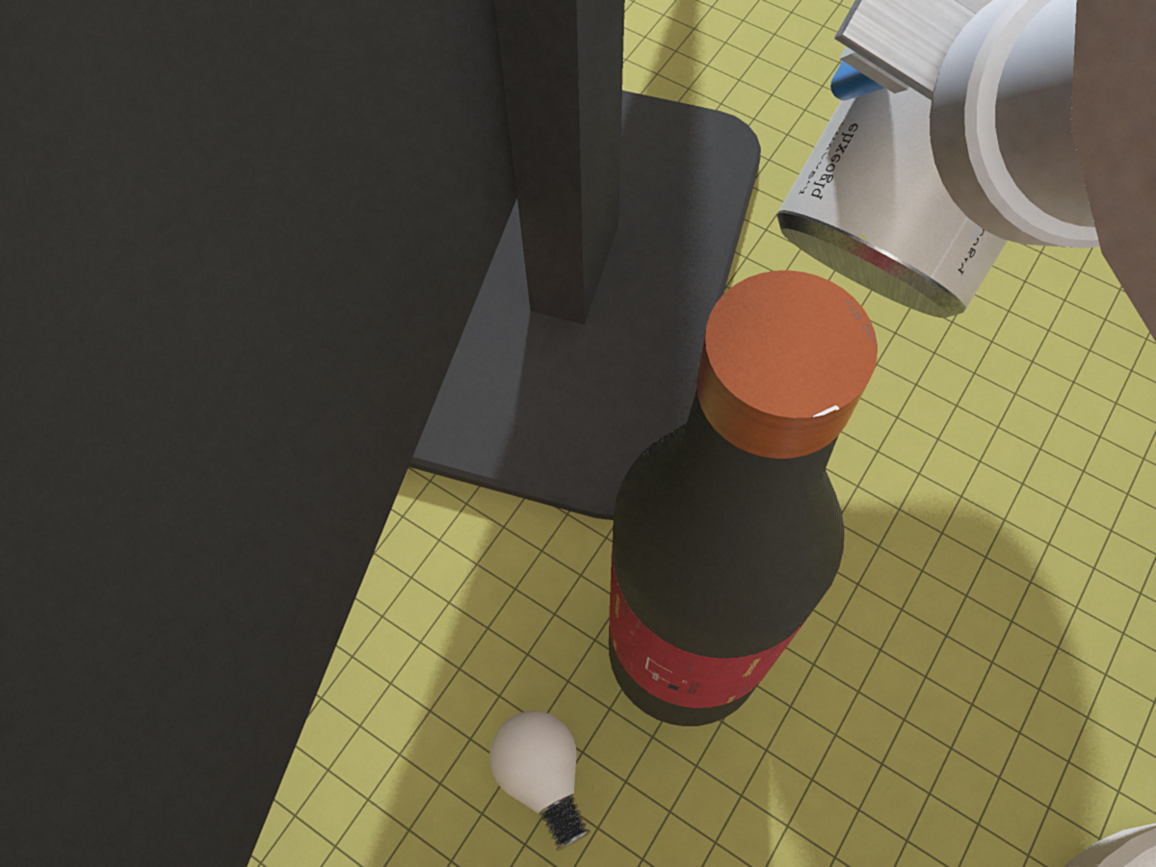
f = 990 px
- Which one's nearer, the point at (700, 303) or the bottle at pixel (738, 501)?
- the bottle at pixel (738, 501)
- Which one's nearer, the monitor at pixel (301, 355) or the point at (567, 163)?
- the monitor at pixel (301, 355)
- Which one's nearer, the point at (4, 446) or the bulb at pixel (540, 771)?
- the point at (4, 446)
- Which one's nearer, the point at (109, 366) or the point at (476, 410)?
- the point at (109, 366)
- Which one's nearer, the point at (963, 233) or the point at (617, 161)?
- the point at (963, 233)
